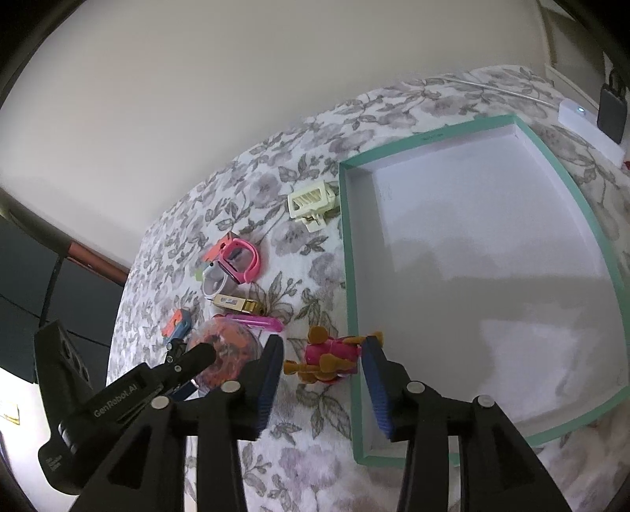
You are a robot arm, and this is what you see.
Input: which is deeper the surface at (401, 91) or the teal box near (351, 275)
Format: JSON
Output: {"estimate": "surface at (401, 91)"}
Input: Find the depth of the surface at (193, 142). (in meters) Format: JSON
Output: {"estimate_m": 0.494}
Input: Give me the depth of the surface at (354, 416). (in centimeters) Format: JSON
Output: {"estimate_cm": 15.4}
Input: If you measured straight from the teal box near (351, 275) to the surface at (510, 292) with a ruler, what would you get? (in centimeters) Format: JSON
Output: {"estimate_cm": 13.5}
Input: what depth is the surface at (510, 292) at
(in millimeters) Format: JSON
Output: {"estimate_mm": 146}
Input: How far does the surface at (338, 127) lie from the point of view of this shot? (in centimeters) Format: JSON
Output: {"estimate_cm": 35.0}
